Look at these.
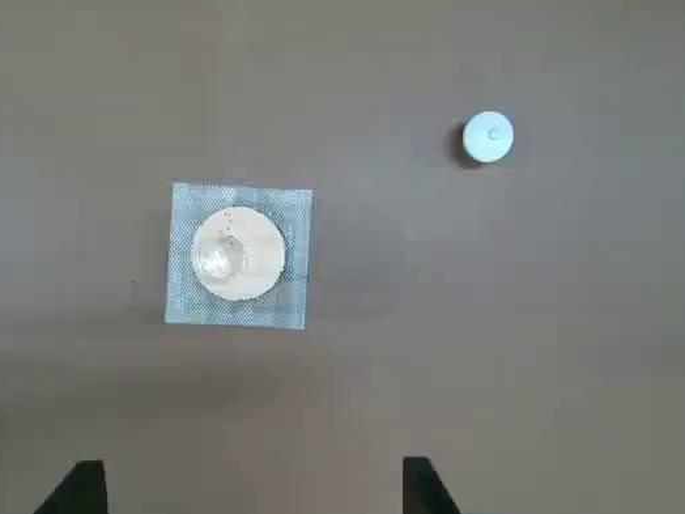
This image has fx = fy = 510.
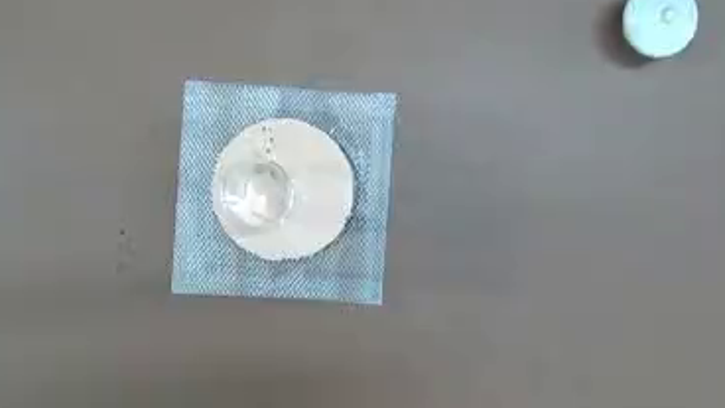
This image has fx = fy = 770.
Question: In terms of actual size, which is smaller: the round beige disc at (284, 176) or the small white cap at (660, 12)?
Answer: the small white cap

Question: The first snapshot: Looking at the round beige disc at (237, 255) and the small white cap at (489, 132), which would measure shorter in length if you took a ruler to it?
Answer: the small white cap

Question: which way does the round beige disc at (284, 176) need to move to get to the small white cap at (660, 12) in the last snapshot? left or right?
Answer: right

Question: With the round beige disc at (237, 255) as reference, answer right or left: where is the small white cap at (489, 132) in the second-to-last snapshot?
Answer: right

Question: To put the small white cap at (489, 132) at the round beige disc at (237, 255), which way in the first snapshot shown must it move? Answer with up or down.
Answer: down

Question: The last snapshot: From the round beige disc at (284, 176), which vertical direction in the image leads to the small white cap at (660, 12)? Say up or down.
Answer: up

